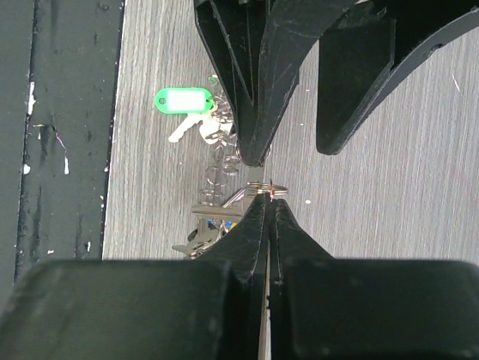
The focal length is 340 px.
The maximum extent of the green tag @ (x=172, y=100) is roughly 1.9 inches.
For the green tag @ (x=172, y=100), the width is 0.9 inches.
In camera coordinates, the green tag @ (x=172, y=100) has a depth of 11.5 inches.
